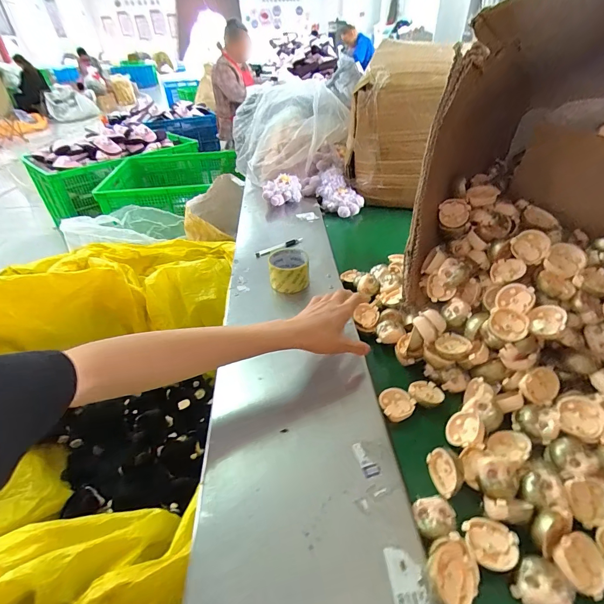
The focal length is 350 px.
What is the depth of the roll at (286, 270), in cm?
74.2
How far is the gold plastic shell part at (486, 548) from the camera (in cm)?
36.7
